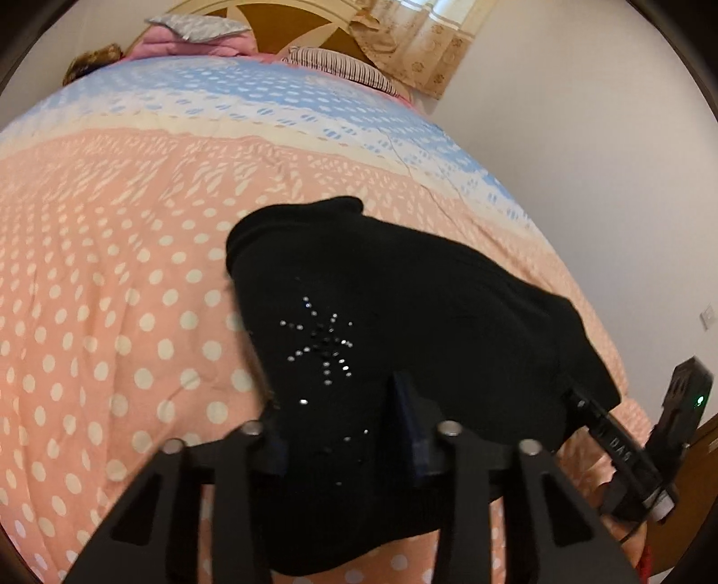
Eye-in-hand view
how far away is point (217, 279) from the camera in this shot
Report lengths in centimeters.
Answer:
13.7 centimeters
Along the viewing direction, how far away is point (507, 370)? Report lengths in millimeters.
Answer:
144 millimeters
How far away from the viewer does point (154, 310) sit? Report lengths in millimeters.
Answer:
115 millimeters
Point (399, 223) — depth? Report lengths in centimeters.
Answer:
24.0 centimeters
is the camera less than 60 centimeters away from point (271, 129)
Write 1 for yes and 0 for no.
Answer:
1
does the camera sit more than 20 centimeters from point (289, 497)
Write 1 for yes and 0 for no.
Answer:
0
